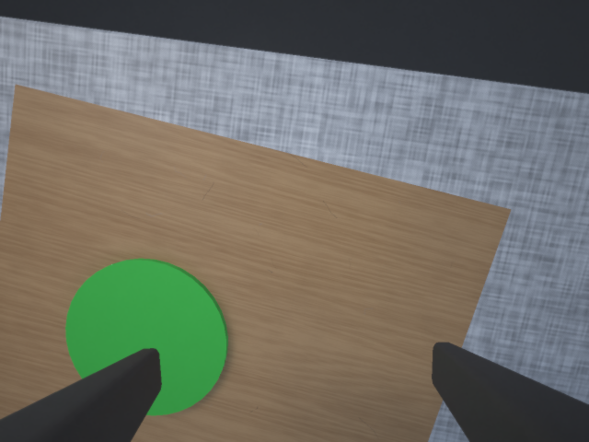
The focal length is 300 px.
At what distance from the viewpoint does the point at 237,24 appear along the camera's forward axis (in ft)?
2.54

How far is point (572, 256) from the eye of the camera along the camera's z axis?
6.59 inches

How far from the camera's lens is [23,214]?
182mm

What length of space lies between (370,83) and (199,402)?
0.22 metres

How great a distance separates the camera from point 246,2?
0.77 metres

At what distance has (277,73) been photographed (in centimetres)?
16.3

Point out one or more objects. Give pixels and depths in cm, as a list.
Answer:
- coaster [150, 319]: 18.2 cm

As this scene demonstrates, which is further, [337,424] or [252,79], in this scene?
[337,424]

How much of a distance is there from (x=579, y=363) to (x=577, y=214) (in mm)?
88

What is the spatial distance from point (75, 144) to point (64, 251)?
0.07m

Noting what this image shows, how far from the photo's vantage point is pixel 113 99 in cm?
17.0

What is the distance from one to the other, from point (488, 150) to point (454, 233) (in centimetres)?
4.8

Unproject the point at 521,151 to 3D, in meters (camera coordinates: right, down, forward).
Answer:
(0.122, -0.037, 0.162)

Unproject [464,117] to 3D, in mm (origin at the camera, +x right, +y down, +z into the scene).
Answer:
(91, -55, 161)

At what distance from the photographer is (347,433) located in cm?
18.9

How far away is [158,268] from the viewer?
177 millimetres
